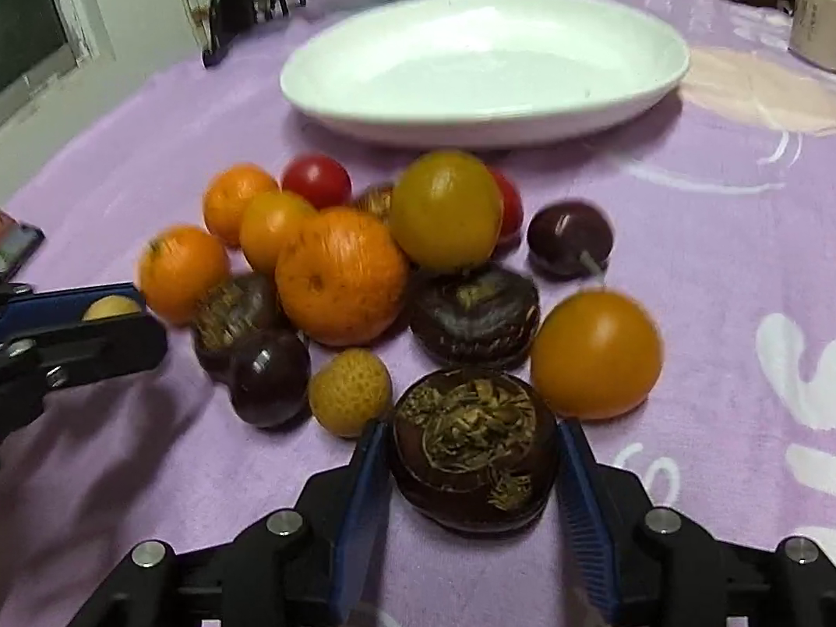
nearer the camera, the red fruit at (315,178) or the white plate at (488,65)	The red fruit.
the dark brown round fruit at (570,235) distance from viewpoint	16 centimetres.
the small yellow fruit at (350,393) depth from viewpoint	13 centimetres.
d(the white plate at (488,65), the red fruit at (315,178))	17 centimetres.
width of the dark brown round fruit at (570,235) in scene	3 centimetres.
